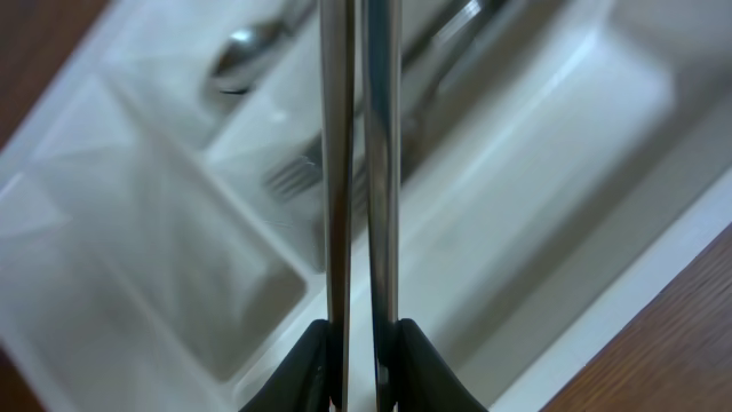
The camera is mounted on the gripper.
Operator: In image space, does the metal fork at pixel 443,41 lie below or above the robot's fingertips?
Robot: Above
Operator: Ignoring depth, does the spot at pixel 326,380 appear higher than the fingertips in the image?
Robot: No
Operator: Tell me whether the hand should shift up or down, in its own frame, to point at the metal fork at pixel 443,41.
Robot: Up
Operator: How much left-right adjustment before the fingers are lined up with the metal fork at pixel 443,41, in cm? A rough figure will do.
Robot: Right by 5 cm
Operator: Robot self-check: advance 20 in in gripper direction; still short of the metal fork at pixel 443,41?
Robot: No
